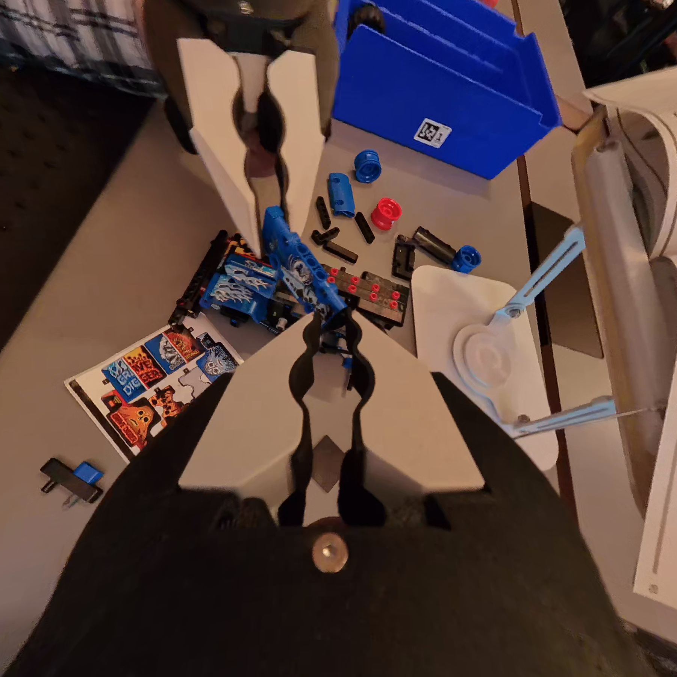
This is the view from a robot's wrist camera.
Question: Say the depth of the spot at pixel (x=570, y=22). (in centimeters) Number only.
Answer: 194.0

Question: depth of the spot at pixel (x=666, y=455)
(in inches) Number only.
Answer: 5.0

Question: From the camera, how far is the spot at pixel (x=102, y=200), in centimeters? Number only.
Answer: 26.5

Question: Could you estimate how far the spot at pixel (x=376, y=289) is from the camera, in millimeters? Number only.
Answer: 220

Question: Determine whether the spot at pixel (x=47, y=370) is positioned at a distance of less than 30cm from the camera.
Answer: yes

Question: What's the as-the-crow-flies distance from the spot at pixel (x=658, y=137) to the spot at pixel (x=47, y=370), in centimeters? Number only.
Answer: 44.0

